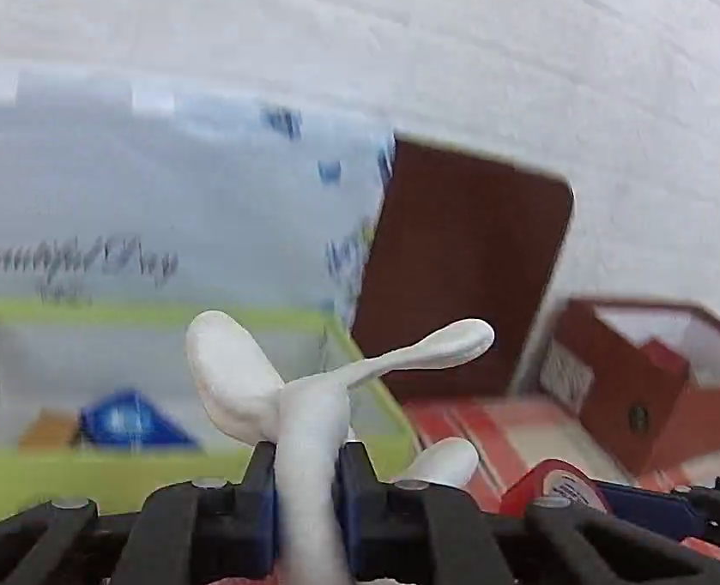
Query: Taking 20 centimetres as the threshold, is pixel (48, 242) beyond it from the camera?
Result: Yep
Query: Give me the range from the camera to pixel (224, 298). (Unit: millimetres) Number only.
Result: 481
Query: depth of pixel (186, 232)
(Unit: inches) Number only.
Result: 17.5
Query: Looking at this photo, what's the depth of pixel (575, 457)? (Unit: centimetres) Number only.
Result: 57.9
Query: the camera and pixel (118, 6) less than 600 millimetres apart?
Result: Yep
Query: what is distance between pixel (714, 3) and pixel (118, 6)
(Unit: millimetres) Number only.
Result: 617
